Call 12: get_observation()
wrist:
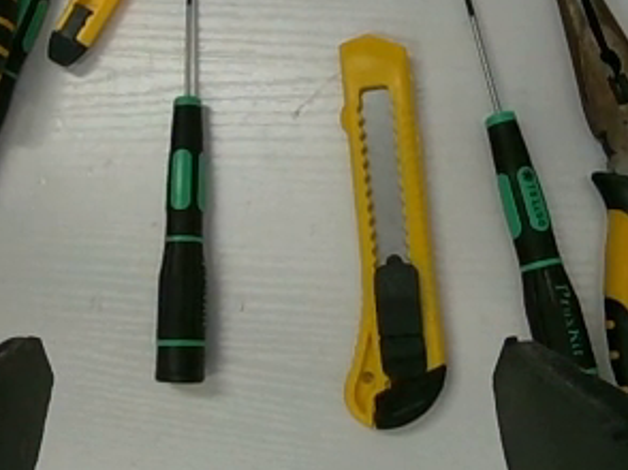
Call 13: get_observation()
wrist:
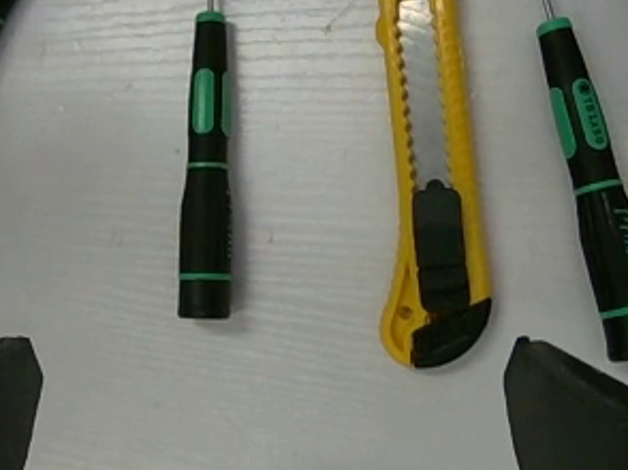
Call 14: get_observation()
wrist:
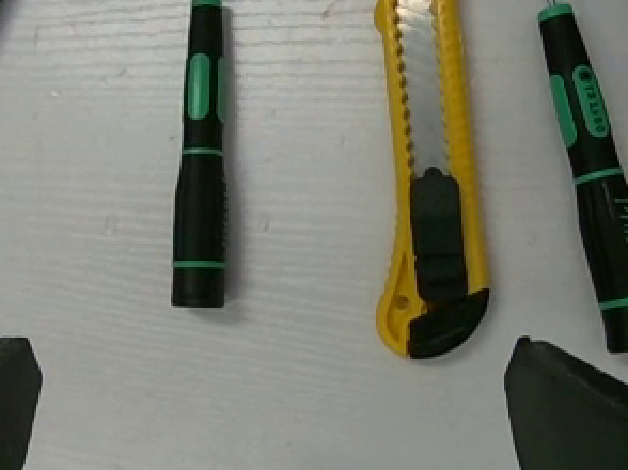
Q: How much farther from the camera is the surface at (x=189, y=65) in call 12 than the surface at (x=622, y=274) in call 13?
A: 0.066 m
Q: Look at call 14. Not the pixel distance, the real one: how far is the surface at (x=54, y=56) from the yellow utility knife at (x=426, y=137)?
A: 0.128 m
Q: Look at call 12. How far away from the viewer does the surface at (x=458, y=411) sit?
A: 0.269 m
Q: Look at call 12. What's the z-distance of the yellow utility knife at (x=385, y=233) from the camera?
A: 0.274 m
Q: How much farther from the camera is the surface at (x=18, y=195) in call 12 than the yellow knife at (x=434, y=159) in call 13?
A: 0.051 m
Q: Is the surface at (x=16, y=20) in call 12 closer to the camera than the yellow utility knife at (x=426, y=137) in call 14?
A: no
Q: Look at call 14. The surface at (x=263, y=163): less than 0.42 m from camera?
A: yes
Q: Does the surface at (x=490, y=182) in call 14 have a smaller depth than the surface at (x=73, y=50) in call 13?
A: yes
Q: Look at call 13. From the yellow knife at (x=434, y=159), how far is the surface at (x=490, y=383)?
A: 0.067 m
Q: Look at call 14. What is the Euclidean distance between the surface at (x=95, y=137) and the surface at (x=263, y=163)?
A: 0.059 m
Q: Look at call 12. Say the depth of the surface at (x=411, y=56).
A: 0.282 m
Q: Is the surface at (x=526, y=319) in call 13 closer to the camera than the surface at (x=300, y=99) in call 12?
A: yes
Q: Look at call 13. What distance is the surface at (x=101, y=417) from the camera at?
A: 0.275 m
